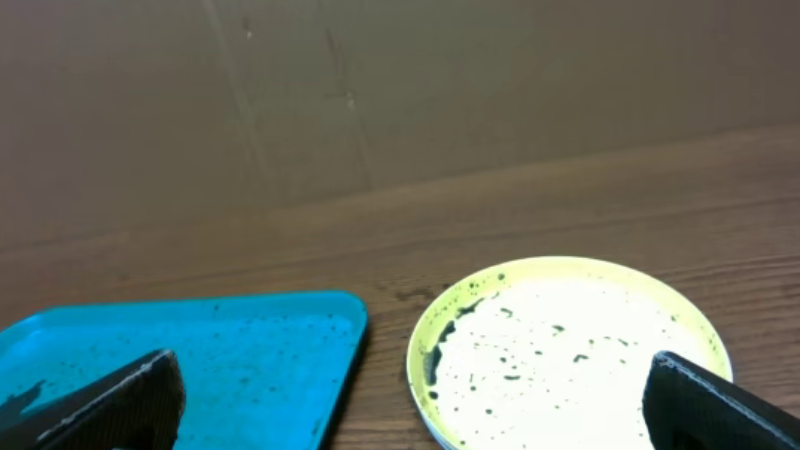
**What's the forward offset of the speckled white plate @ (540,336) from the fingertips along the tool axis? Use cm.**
18.8 centimeters forward.

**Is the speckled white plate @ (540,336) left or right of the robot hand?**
Right, I think.

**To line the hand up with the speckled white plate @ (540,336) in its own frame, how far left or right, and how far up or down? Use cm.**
You'd move 8.6 centimeters right and 14.9 centimeters down.

